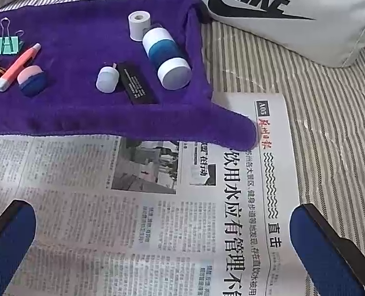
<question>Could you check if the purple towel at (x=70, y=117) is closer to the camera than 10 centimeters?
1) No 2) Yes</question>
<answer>1</answer>
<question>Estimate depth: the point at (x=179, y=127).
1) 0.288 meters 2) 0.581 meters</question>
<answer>1</answer>
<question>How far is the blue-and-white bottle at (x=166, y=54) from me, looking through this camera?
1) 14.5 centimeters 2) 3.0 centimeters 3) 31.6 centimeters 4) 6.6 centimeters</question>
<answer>3</answer>
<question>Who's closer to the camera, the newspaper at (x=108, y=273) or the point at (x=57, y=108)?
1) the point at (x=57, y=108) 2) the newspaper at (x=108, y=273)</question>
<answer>2</answer>
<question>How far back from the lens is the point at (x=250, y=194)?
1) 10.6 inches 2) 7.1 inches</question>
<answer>1</answer>
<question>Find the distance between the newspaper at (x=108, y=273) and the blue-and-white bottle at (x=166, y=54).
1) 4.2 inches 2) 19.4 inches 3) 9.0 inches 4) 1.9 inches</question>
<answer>3</answer>
